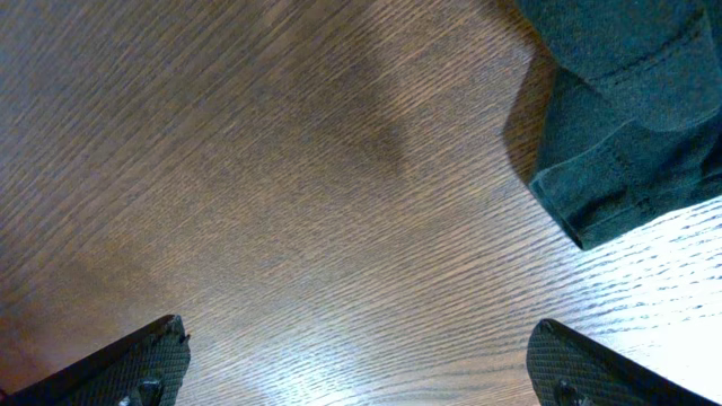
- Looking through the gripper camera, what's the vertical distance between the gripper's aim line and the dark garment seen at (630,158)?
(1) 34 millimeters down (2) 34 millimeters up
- 2
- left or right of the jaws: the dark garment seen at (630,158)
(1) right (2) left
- 1
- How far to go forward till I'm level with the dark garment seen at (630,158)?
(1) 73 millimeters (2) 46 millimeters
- 2
